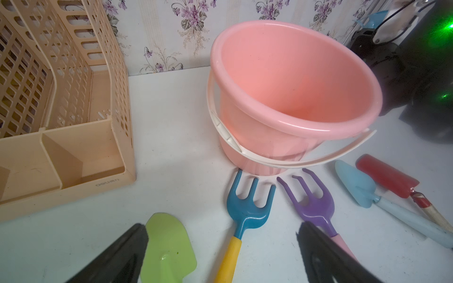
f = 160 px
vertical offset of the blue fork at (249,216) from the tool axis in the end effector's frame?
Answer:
12.6 cm down
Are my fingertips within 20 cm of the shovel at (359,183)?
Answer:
no
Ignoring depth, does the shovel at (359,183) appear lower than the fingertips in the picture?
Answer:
no
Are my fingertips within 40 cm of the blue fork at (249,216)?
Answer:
yes
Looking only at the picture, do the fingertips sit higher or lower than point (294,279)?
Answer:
higher
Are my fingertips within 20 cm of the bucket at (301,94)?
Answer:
no
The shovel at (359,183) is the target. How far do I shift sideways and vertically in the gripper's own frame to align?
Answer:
27.2 cm right, 12.9 cm down
